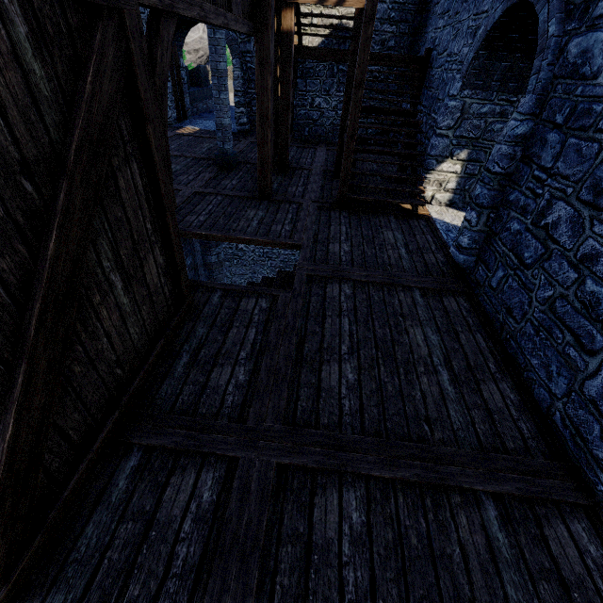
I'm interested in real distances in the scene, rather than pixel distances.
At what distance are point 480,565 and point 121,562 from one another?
2.53 m

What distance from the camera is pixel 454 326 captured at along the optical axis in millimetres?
4246

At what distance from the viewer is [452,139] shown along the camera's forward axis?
686 cm

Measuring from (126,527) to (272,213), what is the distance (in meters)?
5.89

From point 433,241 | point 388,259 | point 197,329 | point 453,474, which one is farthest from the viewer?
point 433,241

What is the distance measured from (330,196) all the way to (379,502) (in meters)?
7.01

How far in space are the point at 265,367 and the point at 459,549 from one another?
2251 mm

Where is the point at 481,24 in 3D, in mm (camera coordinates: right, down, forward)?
(3481, -5335, 5816)

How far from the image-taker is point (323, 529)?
228 centimetres

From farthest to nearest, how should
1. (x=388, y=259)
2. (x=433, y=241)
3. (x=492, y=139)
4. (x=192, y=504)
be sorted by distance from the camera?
1. (x=492, y=139)
2. (x=433, y=241)
3. (x=388, y=259)
4. (x=192, y=504)

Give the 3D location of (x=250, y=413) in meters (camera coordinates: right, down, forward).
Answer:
(-0.50, 1.10, 2.96)

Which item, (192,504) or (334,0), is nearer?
(192,504)

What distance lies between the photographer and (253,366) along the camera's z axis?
3455 millimetres

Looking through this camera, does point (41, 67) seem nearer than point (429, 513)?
Yes

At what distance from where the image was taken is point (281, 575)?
6.79 ft

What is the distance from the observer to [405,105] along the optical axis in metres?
11.5

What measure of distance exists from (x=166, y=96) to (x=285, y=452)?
3479 mm

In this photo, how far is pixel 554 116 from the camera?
11.8 feet

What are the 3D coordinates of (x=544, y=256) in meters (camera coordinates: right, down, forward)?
(2.80, -0.52, 3.48)

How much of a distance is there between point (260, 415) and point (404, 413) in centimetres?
148

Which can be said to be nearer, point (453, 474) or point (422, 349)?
point (453, 474)

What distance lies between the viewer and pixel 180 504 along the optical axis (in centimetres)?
235

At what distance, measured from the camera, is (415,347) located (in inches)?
152
